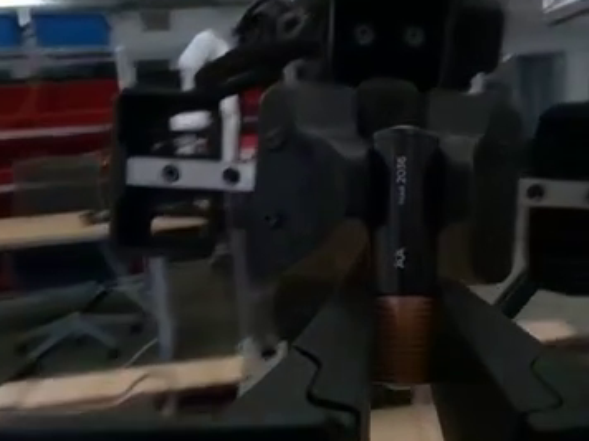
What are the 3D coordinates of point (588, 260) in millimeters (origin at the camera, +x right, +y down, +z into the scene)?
(101, 14, 175)

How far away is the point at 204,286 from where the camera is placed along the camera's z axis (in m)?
3.760

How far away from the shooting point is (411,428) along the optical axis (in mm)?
518

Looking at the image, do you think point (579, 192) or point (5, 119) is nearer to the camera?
point (579, 192)

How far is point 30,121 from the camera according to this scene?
3407mm

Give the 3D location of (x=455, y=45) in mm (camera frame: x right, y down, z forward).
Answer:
(60, -65, 192)

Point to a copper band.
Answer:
(406,341)

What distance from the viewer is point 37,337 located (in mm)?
3188

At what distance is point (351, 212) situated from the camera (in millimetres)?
115

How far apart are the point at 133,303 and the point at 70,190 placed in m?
0.736

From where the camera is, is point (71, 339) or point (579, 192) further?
point (71, 339)

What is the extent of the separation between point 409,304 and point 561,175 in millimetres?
115

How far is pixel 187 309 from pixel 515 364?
11.265ft

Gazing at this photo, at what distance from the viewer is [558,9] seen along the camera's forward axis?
4794 millimetres

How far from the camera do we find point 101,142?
344.4cm

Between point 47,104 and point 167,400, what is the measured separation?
10.836ft

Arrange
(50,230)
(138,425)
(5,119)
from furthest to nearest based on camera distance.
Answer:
(5,119) → (50,230) → (138,425)

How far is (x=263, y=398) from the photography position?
62mm
